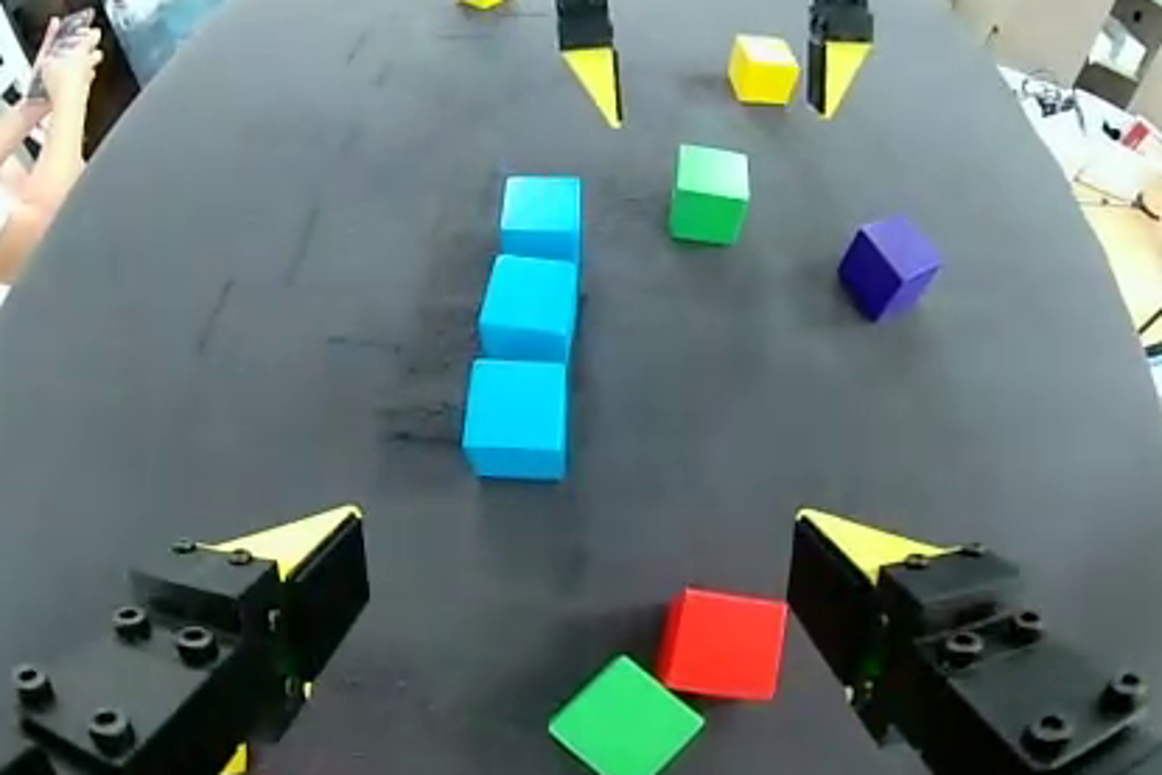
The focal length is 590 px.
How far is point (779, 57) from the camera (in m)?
0.299
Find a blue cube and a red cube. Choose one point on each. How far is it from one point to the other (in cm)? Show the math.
Blue cube: pixel (513, 429), depth ≈ 17.5 cm
Red cube: pixel (726, 639), depth ≈ 14.0 cm
Offset across the image ≈ 8.1 cm
Depth offset = 17.5 - 14.0 = 3.5 cm
Distance = √(offset across the image² + depth offset²) = √(8.1² + 3.5²) = 8.8 cm
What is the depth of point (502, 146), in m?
0.294
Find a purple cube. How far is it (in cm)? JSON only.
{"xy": [889, 269], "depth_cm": 21.6}
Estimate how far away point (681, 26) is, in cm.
37.2
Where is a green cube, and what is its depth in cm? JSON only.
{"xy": [625, 726], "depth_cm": 12.6}
